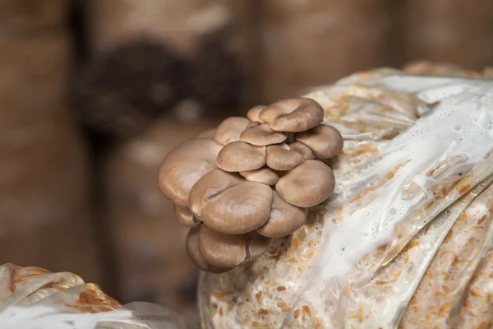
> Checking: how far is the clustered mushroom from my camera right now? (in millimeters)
542 mm
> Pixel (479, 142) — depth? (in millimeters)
569 mm
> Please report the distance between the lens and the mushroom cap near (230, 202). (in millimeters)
520 mm
